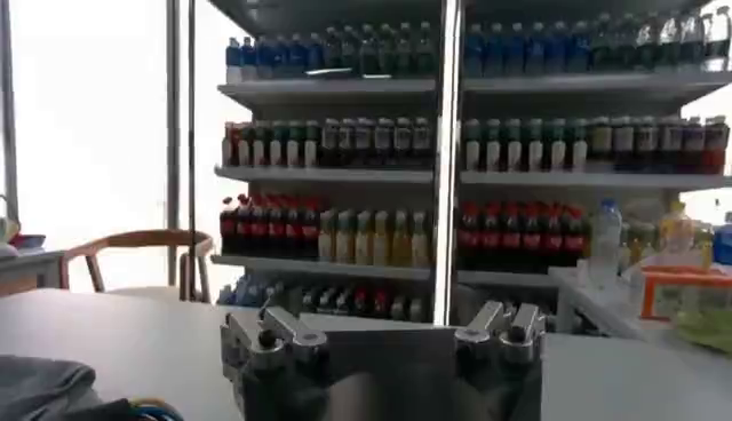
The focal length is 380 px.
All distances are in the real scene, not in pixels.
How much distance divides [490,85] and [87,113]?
7.893ft

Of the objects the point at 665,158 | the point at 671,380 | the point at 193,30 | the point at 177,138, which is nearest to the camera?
the point at 671,380

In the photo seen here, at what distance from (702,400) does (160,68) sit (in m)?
2.666

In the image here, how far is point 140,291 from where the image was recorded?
1.796 metres

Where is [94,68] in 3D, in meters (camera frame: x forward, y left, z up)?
(2.294, 1.690, 0.915)

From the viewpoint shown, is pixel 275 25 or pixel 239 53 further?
pixel 275 25

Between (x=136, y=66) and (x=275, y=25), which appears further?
(x=136, y=66)

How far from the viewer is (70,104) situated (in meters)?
2.341

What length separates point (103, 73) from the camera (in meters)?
2.289

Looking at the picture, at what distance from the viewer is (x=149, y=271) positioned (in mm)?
2318

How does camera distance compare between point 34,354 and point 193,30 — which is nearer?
point 34,354

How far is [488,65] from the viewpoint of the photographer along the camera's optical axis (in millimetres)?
1391

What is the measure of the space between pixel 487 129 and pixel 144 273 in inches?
84.97

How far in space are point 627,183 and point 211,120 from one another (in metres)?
2.067

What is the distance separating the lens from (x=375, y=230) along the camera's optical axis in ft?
4.772

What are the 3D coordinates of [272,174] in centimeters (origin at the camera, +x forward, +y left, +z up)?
(149.6, 38.5, 17.0)

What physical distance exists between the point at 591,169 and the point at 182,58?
7.243 feet

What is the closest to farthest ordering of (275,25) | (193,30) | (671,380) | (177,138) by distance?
1. (671,380)
2. (193,30)
3. (275,25)
4. (177,138)

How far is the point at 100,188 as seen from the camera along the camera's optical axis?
2.367 meters

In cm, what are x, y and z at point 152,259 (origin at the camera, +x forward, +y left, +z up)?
(231.0, 133.6, -25.3)

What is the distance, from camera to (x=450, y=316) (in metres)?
1.304

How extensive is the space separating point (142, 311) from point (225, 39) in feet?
6.310

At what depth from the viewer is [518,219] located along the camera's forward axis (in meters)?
1.353
